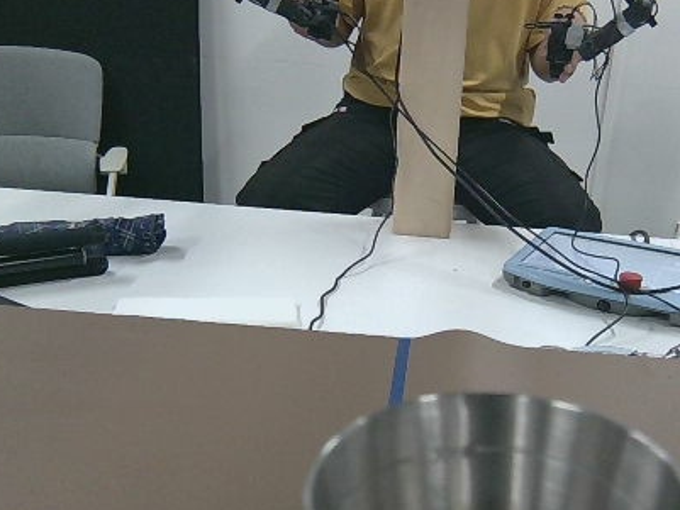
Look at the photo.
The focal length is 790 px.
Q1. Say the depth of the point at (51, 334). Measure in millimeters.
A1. 656 mm from the camera.

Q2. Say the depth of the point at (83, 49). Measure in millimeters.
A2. 2383 mm from the camera.

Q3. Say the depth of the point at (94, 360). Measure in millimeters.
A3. 616 mm from the camera.

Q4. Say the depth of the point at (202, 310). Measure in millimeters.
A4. 936 mm from the camera.

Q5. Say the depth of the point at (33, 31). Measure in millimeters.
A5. 2380 mm from the camera.

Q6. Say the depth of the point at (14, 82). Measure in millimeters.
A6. 2311 mm from the camera.

